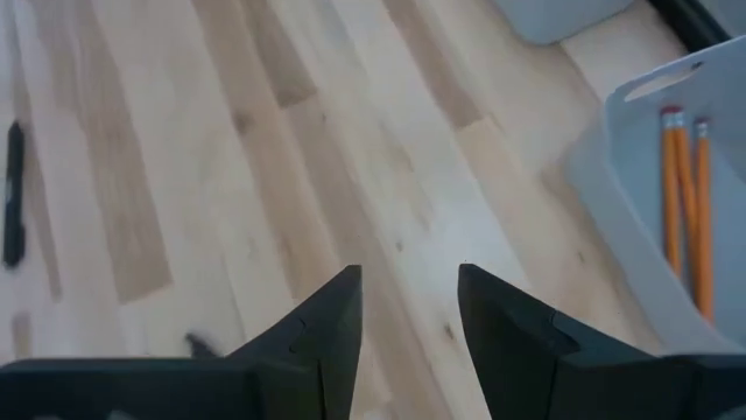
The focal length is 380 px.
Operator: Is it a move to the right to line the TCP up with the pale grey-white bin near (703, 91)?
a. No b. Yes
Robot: b.
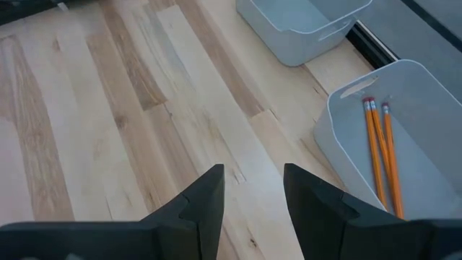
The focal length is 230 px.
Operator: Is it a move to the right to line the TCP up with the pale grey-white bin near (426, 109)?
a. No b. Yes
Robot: b.
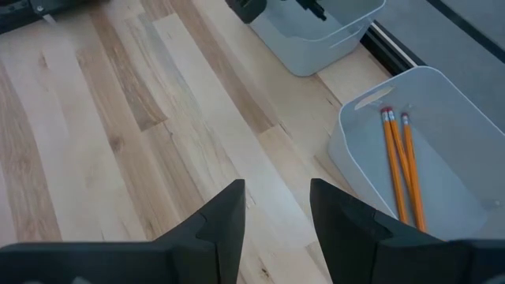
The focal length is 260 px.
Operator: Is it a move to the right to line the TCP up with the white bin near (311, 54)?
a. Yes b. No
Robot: a.
